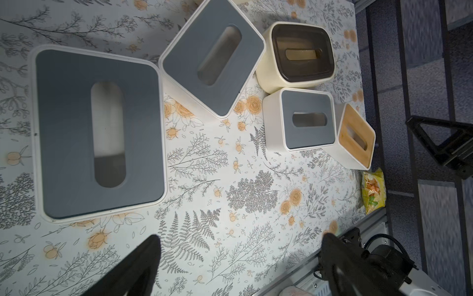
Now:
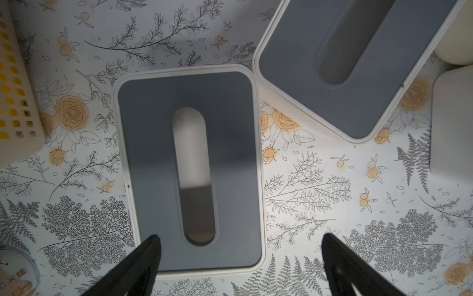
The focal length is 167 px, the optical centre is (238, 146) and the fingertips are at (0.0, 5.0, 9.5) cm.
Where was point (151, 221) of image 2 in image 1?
[60, 167]
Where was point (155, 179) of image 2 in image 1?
[69, 130]
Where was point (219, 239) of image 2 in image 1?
[128, 182]
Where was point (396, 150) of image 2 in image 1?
[249, 135]
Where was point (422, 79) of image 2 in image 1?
[257, 98]
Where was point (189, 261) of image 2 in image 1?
[98, 202]
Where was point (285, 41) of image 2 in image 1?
[179, 56]
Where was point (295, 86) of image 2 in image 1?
[185, 82]
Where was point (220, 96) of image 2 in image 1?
[134, 77]
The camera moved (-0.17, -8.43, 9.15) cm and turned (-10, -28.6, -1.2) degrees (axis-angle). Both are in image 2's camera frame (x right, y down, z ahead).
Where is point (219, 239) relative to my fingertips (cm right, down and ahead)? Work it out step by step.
Match in image 1: (128, 182)
Lens distortion: small
Without the rotation = (128, 182) rotated by (10, 28.6, 1.2) degrees = (225, 147)
Parallax in y = 147 − 239 = -92 px
Pixels from centre = 147 − 146 = 1 px
Depth = (focal length × move down − pixels from centre × move ahead) / parallax = (167 × (-8.43) − 1 × 9.15) / (-92) = (-1407.81 − 9.15) / (-92) = -1416.96 / (-92) = 15.4 cm
Right of the camera ≈ -1.8 cm
Down from the camera ≈ 8.1 cm
From the fingertips = (right, down, depth) − fingertips = (-1.8, 8.1, 15.4) − (0.0, 5.0, 9.5) = (-1.8, 3.1, 5.9) cm
Between the fingers? no
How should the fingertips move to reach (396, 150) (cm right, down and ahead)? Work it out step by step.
Match in image 1: (249, 135)
Lens distortion: small
Without the rotation = (249, 135) rotated by (10, 28.6, 1.2) degrees = (347, 101)
Parallax in x = 347 − 396 = -49 px
Pixels from centre = 347 − 238 = 109 px
Depth = (focal length × move right − pixels from centre × move ahead) / parallax = (167 × (-0.17) − 109 × 9.15) / (-49) = (-28.39 − 997.35) / (-49) = -1025.74 / (-49) = 20.9 cm
Right of the camera = (x − centre x) × depth / focal length = (396 − 238) × 20.9 / 167 = 19.8 cm
Down from the camera = (y − centre y) × depth / focal length = (150 − 146) × 20.9 / 167 = 0.5 cm
From the fingertips = (right, down, depth) − fingertips = (19.8, 0.5, 20.9) − (0.0, 5.0, 9.5) = (19.8, -4.5, 11.4) cm
Between the fingers? no
